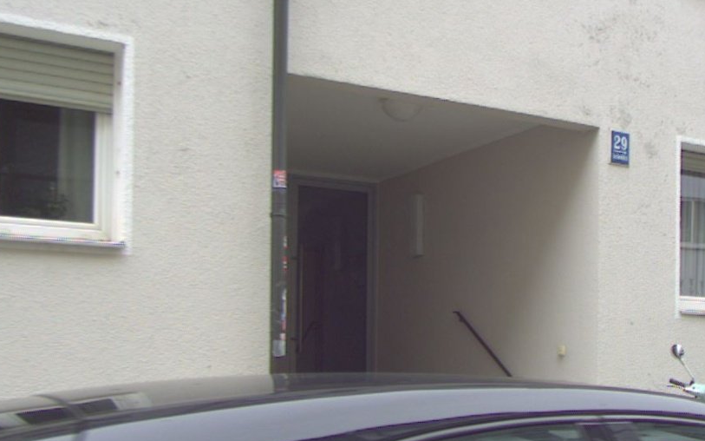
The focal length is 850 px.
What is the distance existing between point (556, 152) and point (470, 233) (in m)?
1.43

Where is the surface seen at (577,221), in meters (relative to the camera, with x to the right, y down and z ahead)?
(1.87, 0.01, 7.04)

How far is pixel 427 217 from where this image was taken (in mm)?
9396

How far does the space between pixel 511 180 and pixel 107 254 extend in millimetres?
4064

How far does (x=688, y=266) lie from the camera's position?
8049 millimetres

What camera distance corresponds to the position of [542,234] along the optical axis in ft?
24.5

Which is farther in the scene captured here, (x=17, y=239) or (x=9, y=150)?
(x=9, y=150)

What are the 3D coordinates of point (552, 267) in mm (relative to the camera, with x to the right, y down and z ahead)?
(1735, 387, 7301)

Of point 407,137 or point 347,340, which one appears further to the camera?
point 347,340

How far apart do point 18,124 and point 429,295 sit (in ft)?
14.0

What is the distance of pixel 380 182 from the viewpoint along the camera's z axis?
34.2 ft

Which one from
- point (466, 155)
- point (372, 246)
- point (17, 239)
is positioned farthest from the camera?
point (372, 246)

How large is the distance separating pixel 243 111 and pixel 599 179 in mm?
3067

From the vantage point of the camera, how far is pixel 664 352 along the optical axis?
23.3 feet

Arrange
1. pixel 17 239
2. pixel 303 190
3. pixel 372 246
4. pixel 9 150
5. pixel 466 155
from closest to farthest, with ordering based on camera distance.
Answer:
pixel 17 239
pixel 9 150
pixel 466 155
pixel 372 246
pixel 303 190

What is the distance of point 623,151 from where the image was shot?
7111 millimetres

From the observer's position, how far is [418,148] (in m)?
9.27

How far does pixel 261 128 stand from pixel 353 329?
551 centimetres

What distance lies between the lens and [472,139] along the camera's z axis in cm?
870

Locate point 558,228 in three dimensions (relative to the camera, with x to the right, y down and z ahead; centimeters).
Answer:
(178, 6, 730)

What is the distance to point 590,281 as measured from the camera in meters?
6.87

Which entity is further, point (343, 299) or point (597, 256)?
point (343, 299)

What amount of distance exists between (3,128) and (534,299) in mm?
4924
